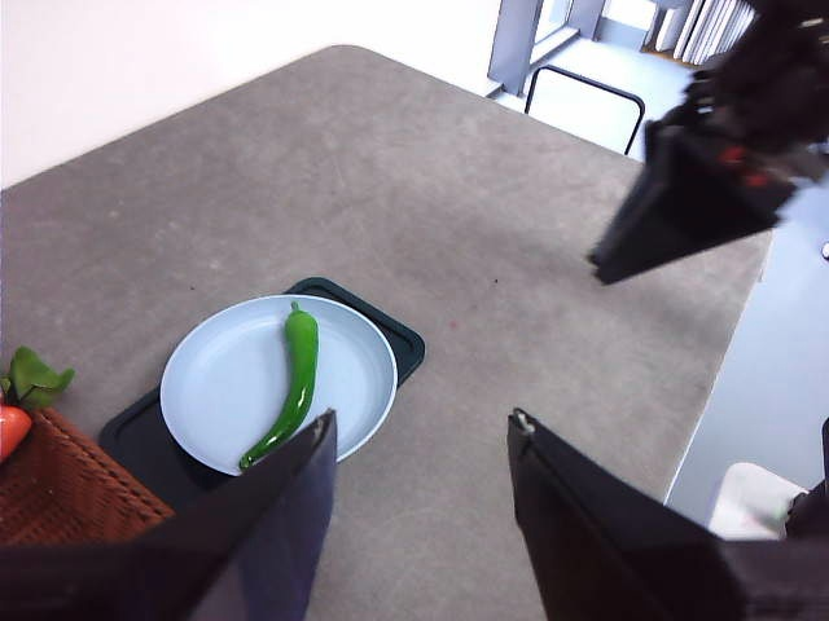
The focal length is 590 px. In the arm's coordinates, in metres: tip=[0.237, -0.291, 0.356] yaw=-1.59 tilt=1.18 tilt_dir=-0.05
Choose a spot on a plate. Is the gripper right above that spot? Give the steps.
Plate: pixel (214, 390)
Spot straight below the gripper: below the picture
Error right in the picture ≈ -0.165 m
Error up in the picture ≈ 0.258 m
Picture right, in the arm's axes = (cos(yaw), sin(yaw)) = (cos(-1.59), sin(-1.59)) = (-0.019, -1.000)
Picture up, in the arm's axes = (-sin(yaw), cos(yaw)) = (1.000, -0.019)
Move = error right * picture right + error up * picture up = -0.165 * (-0.019, -1.000) + 0.258 * (1.000, -0.019) = (0.261, 0.160) m
Goal = tip + move = (0.237, -0.291) + (0.261, 0.160) = (0.498, -0.131) m
Length of the move = sqrt(0.261^2 + 0.160^2) = 0.306 m
Lined up (within 0.02 m)? 0.306 >= 0.02, so no
